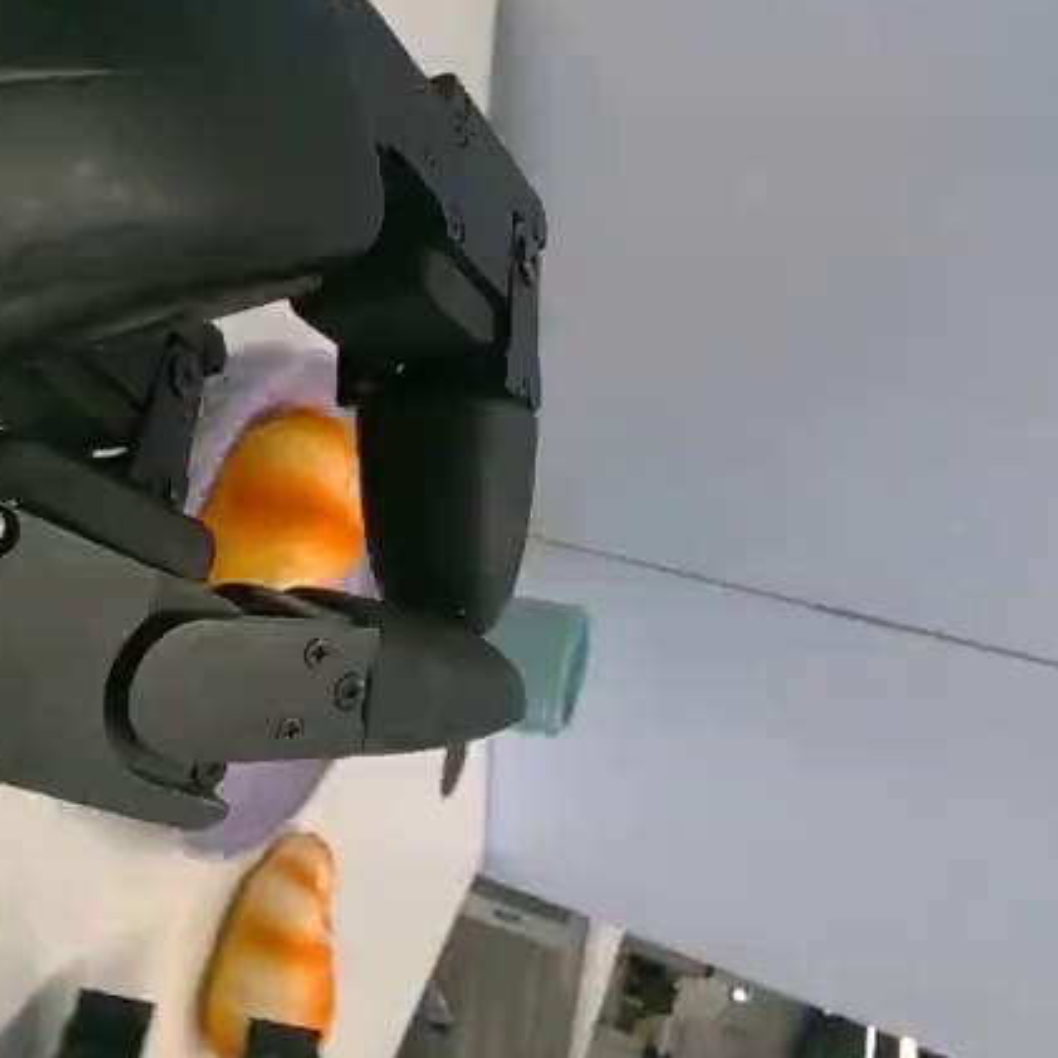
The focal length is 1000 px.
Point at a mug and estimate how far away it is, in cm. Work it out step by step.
Position in the image: (544, 664)
Edge pixels: (524, 733), (546, 602)
Span in pixels = sqrt((546 - 524)**2 + (733 - 602)**2) = 133 px
Real span ~ 7.9 cm
Depth = focal length * real span / span in pixels = 1000 * 7.9 / 133 = 59.4 cm
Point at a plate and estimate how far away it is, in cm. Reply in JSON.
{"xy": [267, 807], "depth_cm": 42.3}
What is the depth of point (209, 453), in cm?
33.1
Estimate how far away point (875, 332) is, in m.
0.51
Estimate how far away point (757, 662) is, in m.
0.64
